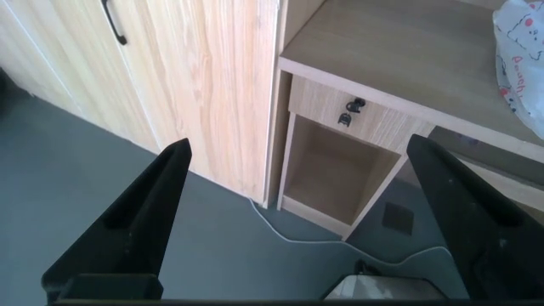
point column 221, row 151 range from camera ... 896 mm
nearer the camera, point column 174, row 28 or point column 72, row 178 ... point column 174, row 28
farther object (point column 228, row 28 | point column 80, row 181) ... point column 80, row 181
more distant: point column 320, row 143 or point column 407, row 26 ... point column 320, row 143
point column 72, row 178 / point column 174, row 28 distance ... 932 mm
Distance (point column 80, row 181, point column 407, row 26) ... 1305 mm
